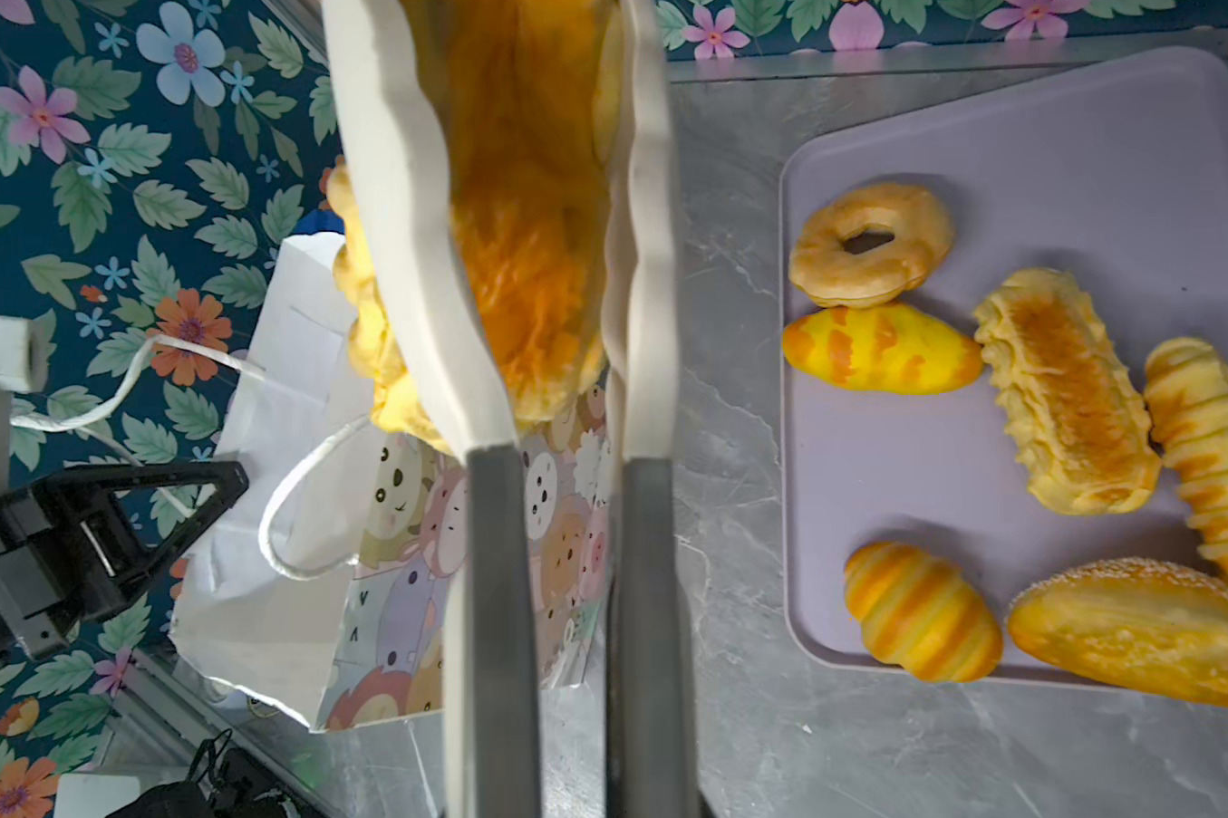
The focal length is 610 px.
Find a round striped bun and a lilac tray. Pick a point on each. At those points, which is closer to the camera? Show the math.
Round striped bun: at (928, 625), depth ≈ 34.9 cm
Lilac tray: at (1091, 168), depth ≈ 41.0 cm
Depths: 34.9 < 41.0
Closer to the camera: round striped bun
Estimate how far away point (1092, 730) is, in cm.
35.0
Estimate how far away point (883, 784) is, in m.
0.39
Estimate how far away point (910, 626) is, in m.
0.35
